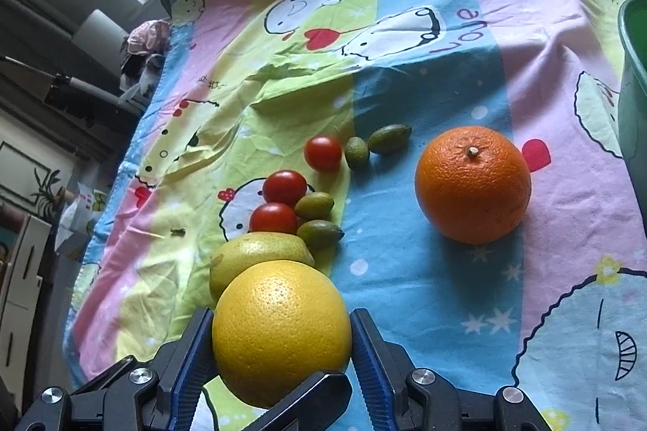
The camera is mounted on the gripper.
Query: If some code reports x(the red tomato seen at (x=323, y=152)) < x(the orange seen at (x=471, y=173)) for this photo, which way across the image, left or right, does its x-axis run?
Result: right
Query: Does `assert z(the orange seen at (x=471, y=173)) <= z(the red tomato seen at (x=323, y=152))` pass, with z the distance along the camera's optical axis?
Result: yes
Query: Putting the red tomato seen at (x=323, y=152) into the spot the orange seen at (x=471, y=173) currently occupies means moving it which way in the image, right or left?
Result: right
